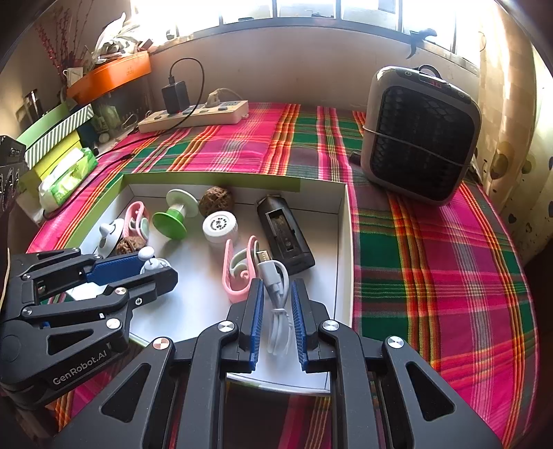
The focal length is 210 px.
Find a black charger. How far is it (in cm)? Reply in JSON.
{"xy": [285, 235], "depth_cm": 14.5}
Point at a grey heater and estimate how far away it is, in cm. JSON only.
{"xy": [420, 135], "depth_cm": 14.3}
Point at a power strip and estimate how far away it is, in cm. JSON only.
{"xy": [193, 116], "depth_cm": 34.1}
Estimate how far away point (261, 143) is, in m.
0.282
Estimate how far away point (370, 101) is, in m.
0.161
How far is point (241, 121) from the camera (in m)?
0.351
